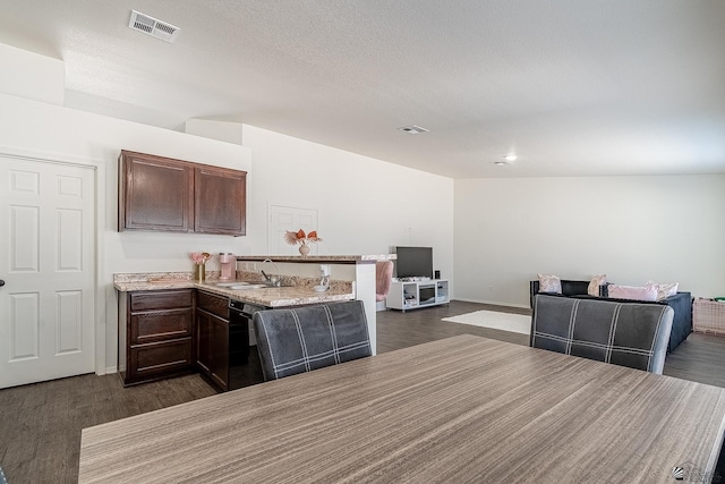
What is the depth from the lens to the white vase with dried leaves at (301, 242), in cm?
331.8
